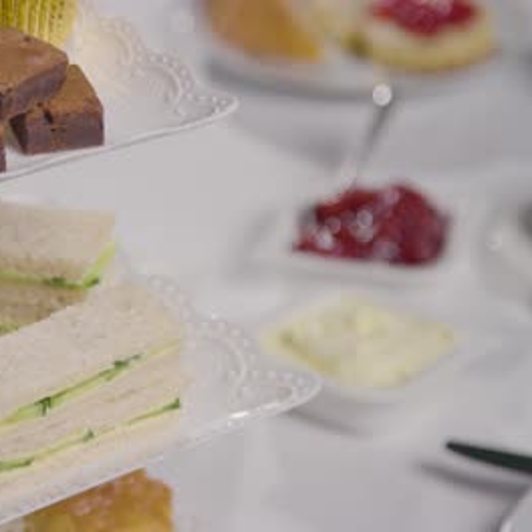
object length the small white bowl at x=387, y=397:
9.4 cm
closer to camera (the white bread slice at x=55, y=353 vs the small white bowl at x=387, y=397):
the white bread slice
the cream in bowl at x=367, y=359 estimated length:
8.6 cm
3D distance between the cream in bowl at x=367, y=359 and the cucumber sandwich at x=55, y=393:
22.5 cm
